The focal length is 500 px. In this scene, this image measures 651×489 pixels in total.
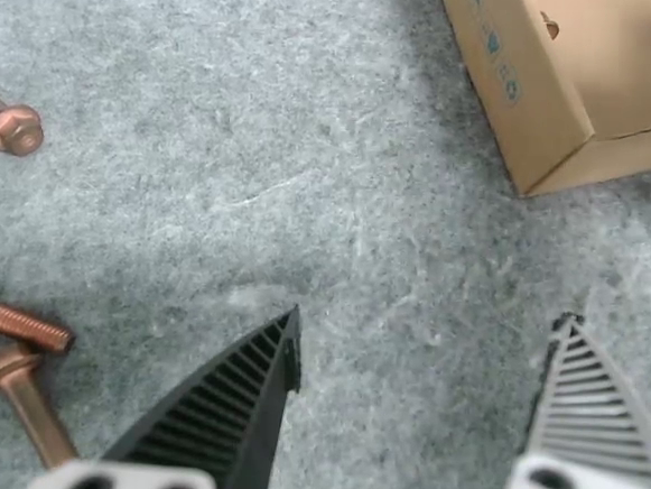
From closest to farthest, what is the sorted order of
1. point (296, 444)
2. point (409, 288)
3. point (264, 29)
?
point (296, 444) → point (409, 288) → point (264, 29)

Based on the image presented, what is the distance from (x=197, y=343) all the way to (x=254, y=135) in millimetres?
89

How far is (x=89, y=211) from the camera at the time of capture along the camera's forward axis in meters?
0.199

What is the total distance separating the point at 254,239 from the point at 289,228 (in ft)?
0.048

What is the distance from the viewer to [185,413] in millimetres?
89

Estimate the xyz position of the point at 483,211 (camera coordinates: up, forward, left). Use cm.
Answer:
(1.4, 21.4, -6.7)

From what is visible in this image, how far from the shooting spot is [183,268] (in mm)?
195

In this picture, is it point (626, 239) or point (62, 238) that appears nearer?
point (62, 238)

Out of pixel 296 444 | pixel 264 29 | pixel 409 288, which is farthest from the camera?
pixel 264 29

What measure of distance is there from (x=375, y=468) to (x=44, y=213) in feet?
0.513

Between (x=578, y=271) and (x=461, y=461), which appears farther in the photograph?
(x=578, y=271)

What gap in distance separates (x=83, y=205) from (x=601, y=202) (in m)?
0.216

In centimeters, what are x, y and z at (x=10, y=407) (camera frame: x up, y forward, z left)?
(-5.6, 17.5, 10.8)

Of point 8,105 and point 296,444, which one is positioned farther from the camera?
point 8,105

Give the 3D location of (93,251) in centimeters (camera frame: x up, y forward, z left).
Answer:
(-0.3, 19.4, 8.8)

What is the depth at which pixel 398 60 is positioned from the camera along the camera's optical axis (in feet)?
0.770

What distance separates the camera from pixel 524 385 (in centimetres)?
19.3

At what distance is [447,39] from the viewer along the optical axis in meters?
0.241

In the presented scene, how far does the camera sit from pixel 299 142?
216 mm

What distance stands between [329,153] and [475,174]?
6.4cm

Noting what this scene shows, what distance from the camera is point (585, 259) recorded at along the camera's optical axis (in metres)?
0.211

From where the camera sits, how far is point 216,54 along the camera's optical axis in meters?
0.227
